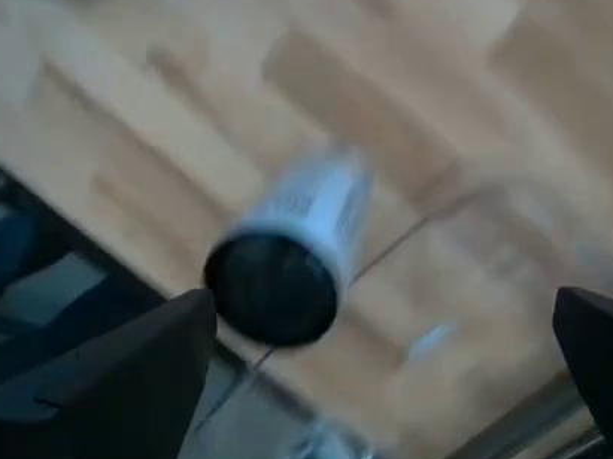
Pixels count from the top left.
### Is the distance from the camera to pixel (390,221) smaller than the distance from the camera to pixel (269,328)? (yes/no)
No

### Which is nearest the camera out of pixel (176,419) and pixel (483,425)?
Pixel (176,419)

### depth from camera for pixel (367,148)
Approximately 0.316 m

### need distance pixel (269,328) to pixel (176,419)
Approximately 0.104 m

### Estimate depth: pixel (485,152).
Approximately 0.301 m

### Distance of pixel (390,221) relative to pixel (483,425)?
Approximately 0.187 m

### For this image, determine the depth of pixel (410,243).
Approximately 0.333 m

